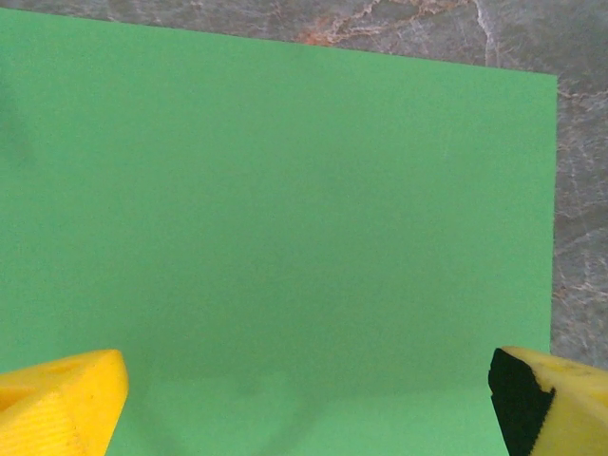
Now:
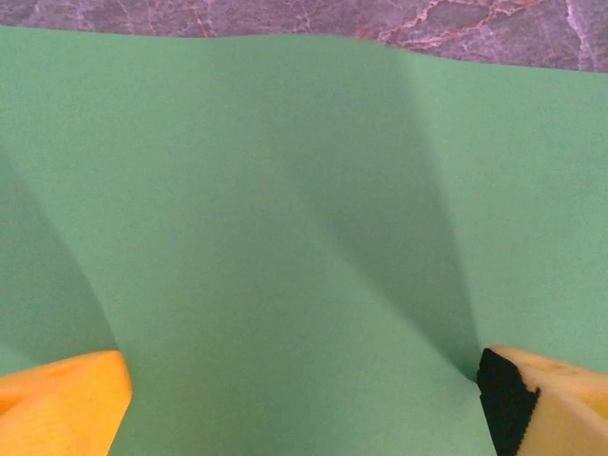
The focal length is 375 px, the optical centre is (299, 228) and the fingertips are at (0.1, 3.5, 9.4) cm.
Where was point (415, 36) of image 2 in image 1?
[362, 25]
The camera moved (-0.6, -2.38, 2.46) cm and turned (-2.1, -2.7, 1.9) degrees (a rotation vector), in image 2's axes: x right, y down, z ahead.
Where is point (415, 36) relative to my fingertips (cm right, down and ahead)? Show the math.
Match in image 1: (362, 25)
Lens distortion: small
Without the rotation = (362, 25) rotated by (2.1, 2.7, -1.9) degrees = (375, 3)
Parallax in x = 375 - 415 = -40 px
Pixels from centre = 375 - 299 = 76 px
Depth = (focal length * move right - pixels from centre * move ahead) / parallax = (375 * (-0.6) - 76 * 2.46) / (-40) = (-225 - 186.96) / (-40) = -411.96 / (-40) = 10.3 cm
Right of the camera = (x - centre x) * depth / focal length = (415 - 299) * 10.3 / 375 = 3.2 cm
Down from the camera = (y - centre y) * depth / focal length = (36 - 228) * 10.3 / 375 = -5.3 cm
Offset = (right, down, depth) - fingertips = (3.2, -5.3, 10.3) - (0.1, 3.5, 9.4) = (3.1, -8.8, 0.9) cm
If I closed now, would that point be between the fingertips? no
